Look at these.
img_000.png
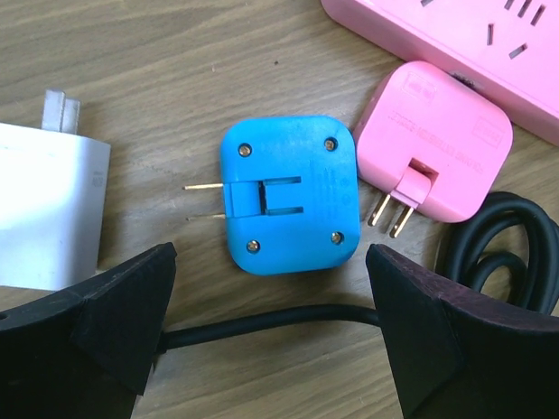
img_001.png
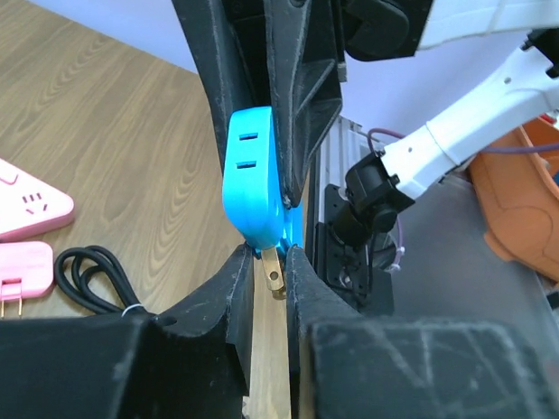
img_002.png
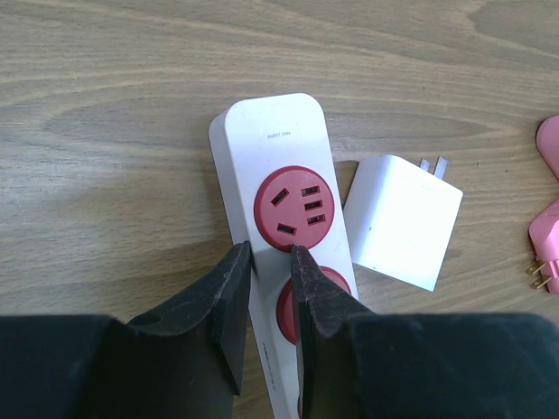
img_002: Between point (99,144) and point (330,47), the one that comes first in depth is point (99,144).
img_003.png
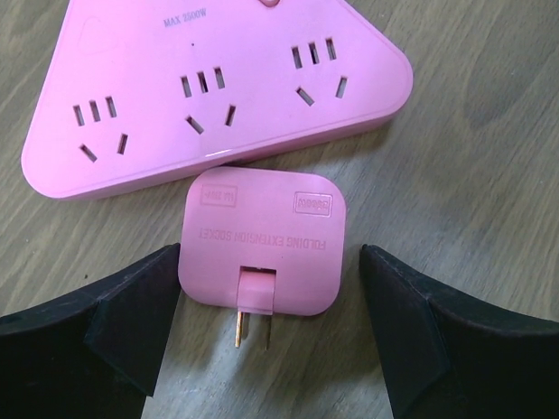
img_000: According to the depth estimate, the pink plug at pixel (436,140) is 15.1 cm from the camera.
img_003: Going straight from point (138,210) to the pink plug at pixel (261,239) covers 6.2 cm.
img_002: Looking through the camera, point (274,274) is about 14.6 cm away.
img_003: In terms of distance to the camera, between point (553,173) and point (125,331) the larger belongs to point (553,173).
